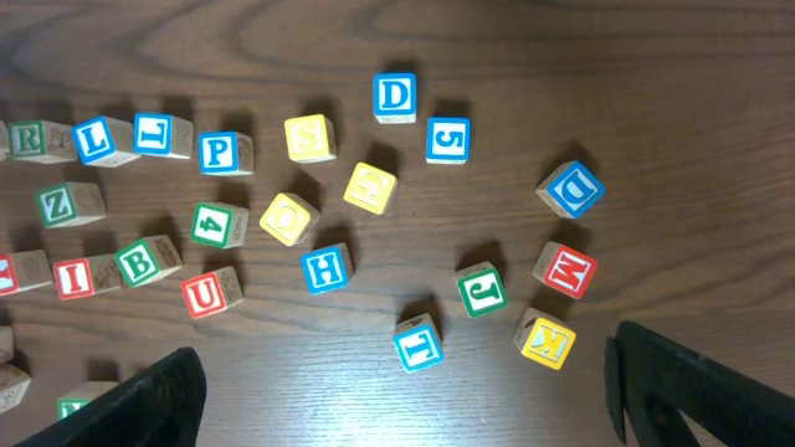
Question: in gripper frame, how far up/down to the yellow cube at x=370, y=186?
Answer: 2.8 cm down.

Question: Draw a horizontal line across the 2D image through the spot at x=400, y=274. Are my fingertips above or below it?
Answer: Below.

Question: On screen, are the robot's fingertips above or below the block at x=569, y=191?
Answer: Below.

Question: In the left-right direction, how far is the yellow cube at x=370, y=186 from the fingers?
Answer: 1.8 cm to the left.

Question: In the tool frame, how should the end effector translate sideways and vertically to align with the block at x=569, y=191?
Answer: 12.2 cm to the right and 2.7 cm down.

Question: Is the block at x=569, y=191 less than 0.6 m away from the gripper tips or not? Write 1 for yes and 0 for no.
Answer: 1

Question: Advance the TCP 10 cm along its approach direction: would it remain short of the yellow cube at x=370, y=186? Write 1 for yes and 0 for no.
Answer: 1

